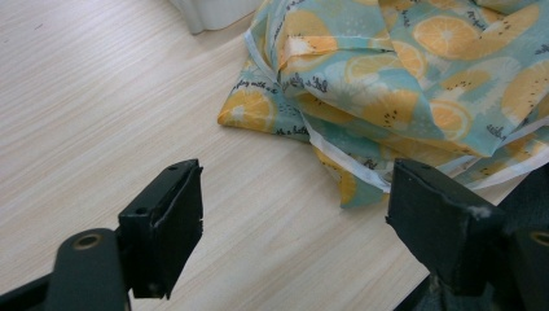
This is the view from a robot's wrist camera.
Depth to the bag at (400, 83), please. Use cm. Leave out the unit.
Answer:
14.1
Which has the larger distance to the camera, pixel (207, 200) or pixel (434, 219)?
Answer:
pixel (207, 200)
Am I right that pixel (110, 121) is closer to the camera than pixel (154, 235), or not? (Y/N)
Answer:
N
